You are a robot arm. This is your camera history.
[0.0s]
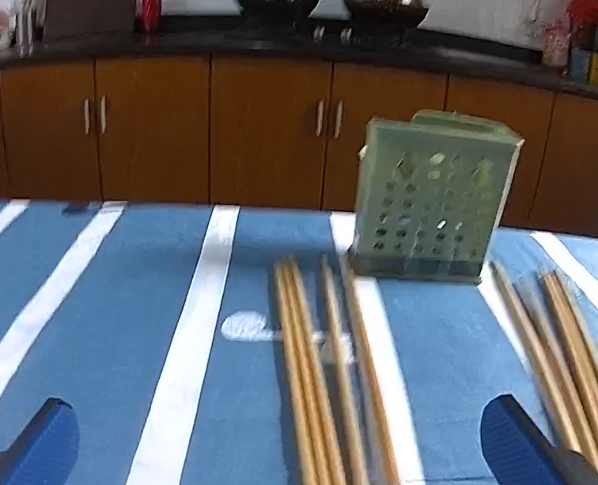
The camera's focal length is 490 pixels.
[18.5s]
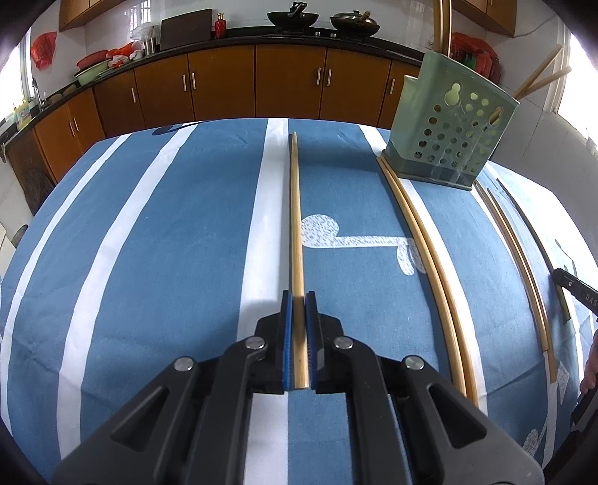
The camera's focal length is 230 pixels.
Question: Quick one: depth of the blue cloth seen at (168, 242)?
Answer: about 152 mm

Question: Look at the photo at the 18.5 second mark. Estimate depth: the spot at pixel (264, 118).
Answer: about 297 mm

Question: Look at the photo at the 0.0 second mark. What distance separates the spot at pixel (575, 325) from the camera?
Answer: about 387 mm

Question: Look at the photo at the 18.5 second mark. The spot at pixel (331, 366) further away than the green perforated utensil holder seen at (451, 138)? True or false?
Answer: false

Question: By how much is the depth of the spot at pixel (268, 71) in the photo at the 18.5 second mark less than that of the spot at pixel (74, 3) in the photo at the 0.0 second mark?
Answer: 755 mm

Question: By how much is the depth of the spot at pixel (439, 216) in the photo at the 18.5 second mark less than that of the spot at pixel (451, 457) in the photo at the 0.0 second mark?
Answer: 63 mm

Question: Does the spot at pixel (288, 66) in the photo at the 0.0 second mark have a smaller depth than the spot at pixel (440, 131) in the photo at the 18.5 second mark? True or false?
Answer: false

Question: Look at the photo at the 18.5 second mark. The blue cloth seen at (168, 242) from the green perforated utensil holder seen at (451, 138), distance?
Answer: about 282 mm

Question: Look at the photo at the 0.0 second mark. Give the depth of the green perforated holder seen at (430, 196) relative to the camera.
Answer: about 409 mm

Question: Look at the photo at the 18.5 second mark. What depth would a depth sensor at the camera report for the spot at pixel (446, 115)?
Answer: about 164 mm

